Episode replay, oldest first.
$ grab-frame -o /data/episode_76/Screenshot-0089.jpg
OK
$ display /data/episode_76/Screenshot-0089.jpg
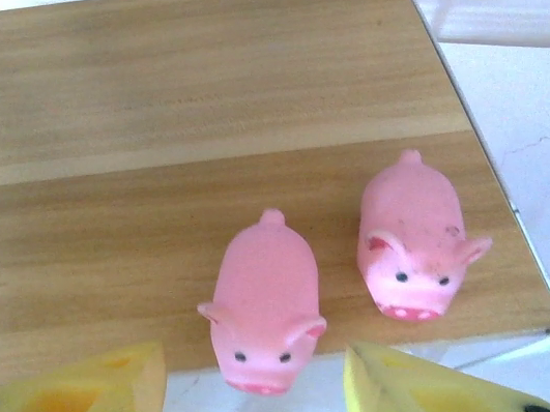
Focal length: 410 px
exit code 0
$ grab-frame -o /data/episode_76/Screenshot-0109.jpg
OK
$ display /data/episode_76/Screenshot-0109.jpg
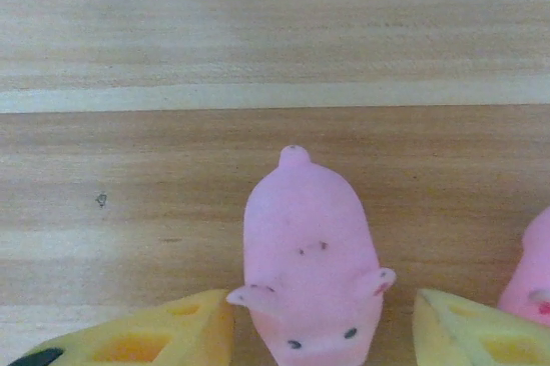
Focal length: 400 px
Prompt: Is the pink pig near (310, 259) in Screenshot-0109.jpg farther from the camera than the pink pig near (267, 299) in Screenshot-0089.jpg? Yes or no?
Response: No.

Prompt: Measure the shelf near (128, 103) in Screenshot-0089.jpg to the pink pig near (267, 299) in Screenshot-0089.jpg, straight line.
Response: 4.6 inches.

